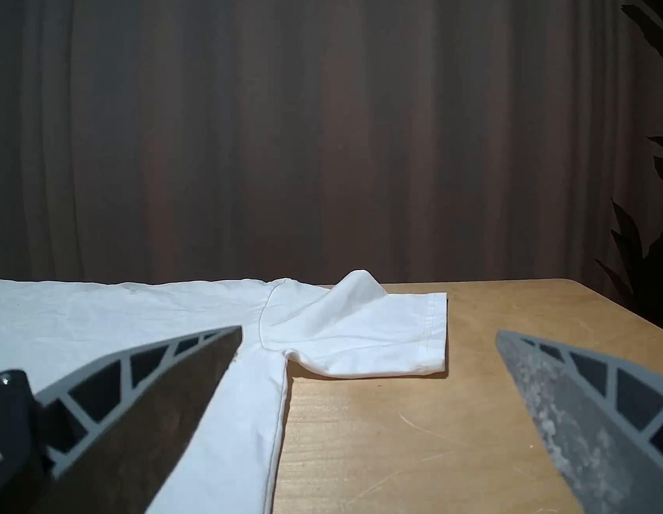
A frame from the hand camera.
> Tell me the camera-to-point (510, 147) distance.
963 mm
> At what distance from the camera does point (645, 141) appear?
945 mm
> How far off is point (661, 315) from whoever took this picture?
833 mm
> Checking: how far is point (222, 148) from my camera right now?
995 mm
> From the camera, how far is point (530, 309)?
386 mm
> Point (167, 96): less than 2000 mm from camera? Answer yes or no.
yes
